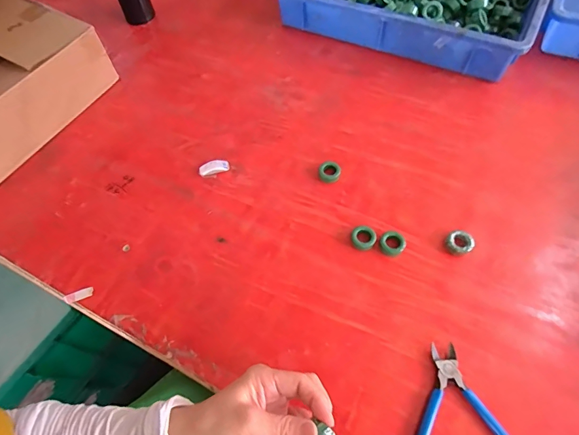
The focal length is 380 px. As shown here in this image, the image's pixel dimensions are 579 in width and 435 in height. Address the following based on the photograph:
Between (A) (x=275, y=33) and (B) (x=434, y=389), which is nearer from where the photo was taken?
(B) (x=434, y=389)

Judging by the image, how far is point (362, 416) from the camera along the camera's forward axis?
0.41m

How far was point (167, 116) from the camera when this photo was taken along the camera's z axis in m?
0.62

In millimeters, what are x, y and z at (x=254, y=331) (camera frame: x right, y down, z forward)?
(-43, 136, 451)

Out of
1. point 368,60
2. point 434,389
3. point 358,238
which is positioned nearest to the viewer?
point 434,389

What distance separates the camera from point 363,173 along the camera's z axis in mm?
560

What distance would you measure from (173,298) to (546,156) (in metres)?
0.56

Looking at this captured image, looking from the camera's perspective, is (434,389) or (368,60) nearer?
(434,389)

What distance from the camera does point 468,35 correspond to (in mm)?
592

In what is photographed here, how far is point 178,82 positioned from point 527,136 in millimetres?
571

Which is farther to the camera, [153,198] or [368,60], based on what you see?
[368,60]

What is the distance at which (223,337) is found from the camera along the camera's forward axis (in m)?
0.45

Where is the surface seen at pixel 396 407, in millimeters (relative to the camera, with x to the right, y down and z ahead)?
(113, 201, 410)

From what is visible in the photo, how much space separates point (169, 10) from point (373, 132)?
0.51 meters

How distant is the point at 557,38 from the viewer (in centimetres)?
63.9

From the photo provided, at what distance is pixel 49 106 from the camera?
2.225 ft

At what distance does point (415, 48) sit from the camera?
65.9 cm

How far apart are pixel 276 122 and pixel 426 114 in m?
0.24

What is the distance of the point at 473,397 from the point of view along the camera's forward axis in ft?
1.34

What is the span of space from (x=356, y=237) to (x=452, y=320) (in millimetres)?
146

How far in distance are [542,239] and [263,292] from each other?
35.8cm

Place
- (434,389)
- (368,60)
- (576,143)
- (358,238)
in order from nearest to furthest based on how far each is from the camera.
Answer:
(434,389) → (358,238) → (576,143) → (368,60)

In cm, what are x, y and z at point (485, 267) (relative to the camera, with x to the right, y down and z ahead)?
(24.0, 6.1, 48.1)
